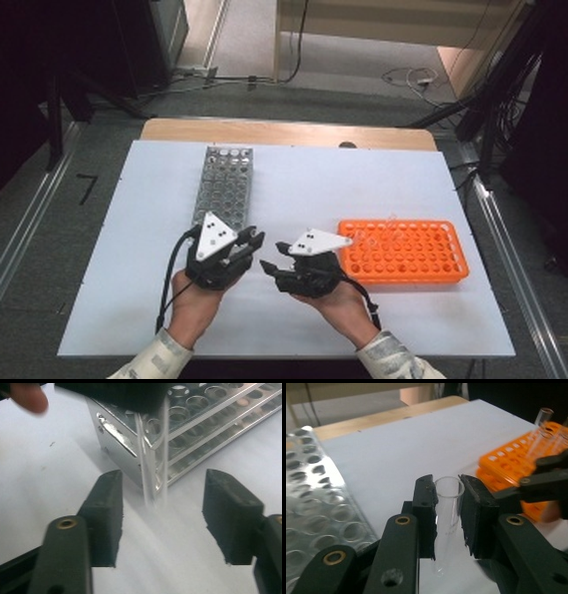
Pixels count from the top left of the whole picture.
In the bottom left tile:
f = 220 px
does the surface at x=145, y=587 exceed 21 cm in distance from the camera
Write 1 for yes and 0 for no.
0

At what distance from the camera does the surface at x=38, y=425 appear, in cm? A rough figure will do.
31 cm.

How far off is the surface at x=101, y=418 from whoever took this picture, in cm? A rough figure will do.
22 cm.

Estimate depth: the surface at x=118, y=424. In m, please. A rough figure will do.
0.18 m.

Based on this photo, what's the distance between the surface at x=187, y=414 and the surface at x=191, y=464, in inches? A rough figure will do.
2 in.

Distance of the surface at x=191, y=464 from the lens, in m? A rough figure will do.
0.22 m.

